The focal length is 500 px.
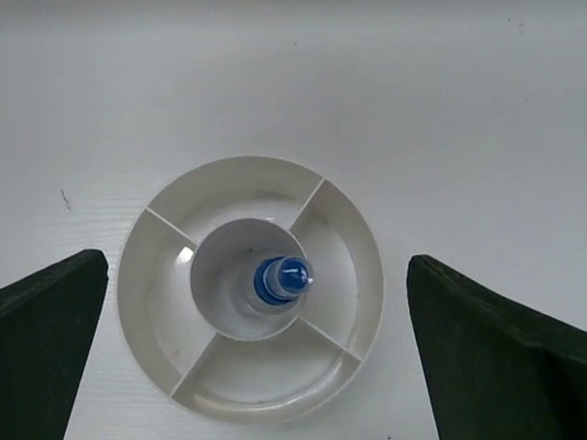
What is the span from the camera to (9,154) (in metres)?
0.377

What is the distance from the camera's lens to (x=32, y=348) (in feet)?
0.340

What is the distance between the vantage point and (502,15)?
425 millimetres

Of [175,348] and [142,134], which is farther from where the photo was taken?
[142,134]

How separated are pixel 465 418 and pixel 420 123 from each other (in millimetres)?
322

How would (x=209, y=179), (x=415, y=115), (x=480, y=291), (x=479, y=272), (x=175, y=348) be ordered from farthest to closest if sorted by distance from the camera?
(x=415, y=115) > (x=479, y=272) > (x=175, y=348) > (x=209, y=179) > (x=480, y=291)

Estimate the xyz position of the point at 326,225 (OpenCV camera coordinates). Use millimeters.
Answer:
(23, 3, 355)

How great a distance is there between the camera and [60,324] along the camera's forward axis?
0.384 ft

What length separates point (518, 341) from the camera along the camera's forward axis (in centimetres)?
8.4

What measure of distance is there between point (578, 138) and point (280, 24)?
10.18 inches

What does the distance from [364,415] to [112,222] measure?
22.8 centimetres

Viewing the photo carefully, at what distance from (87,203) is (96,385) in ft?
0.436

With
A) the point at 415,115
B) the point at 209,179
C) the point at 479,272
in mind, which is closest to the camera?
the point at 209,179

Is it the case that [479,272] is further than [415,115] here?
No

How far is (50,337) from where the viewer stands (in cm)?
11.2

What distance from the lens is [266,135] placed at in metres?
0.391

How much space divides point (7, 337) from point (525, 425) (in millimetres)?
93

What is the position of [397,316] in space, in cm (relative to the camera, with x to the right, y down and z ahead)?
(7.5, 7.0, 36.5)

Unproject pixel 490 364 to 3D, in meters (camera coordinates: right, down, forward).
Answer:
(0.037, 0.027, 0.095)

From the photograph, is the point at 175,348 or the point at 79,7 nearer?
the point at 175,348

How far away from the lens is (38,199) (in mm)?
371

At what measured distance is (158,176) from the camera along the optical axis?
0.380m

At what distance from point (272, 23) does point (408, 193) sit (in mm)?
181
